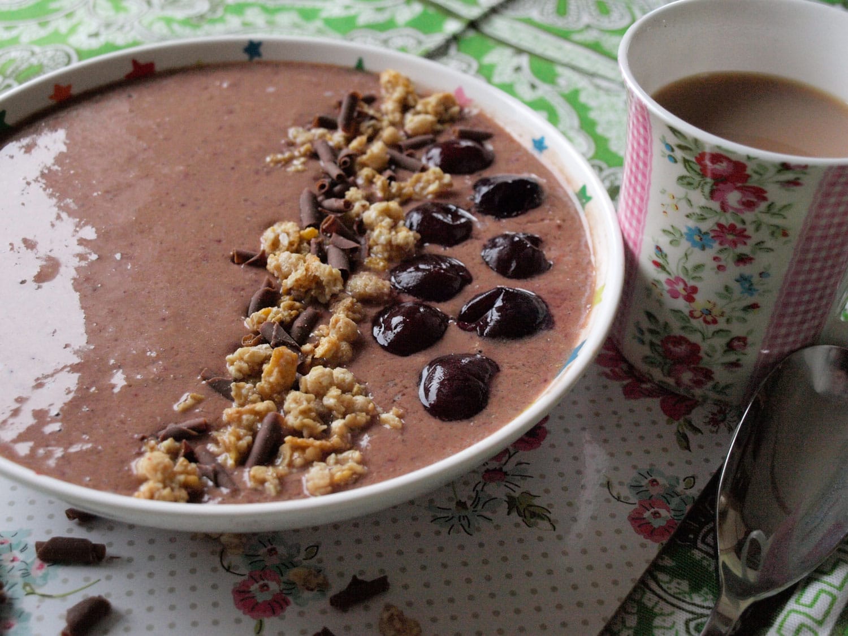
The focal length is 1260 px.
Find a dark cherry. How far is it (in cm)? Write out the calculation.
Location: (505, 314)
Edges: (457, 316), (549, 312)
Span in pixels = sqrt((549 - 457)**2 + (316 - 312)**2) = 92 px
True span ~ 2.2 cm
Depth = focal length * true span / span in pixels = 1260 * 2.2 / 92 = 30.1 cm
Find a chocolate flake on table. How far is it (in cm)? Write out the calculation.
Location: (70, 551)
Edges: (35, 549), (105, 553)
Span in pixels = sqrt((105 - 35)**2 + (553 - 549)**2) = 70 px
True span ~ 1.5 cm
Depth = focal length * true span / span in pixels = 1260 * 1.5 / 70 = 27.0 cm
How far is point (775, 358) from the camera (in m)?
0.299
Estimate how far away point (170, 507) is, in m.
0.246
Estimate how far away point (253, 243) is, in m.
0.315
